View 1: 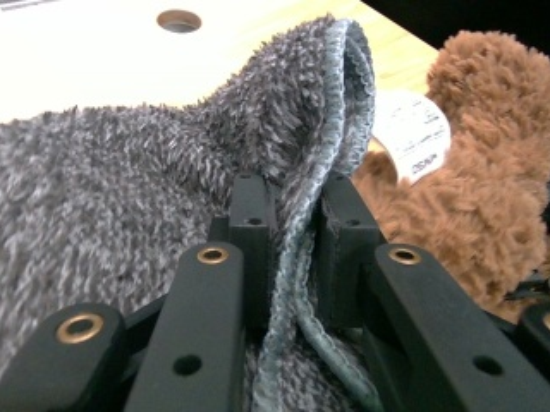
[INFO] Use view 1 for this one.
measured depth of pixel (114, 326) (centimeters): 6.0
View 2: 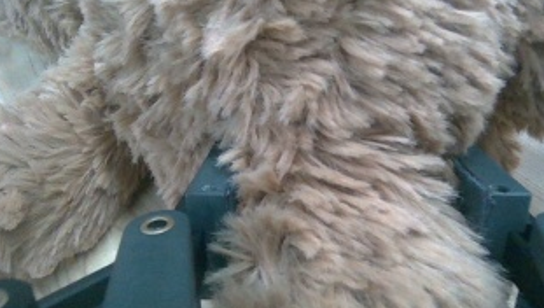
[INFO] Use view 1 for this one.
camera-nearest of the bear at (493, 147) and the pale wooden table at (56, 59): bear
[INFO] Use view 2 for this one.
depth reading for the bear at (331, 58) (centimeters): 7.3
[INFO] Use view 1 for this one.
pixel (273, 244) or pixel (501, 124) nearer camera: pixel (273, 244)
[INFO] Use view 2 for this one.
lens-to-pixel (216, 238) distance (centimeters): 7.5
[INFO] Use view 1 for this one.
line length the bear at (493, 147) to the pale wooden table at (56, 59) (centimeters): 35.9
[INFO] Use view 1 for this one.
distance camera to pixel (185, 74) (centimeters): 35.5
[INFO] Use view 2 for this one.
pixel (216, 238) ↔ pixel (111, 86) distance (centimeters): 5.9
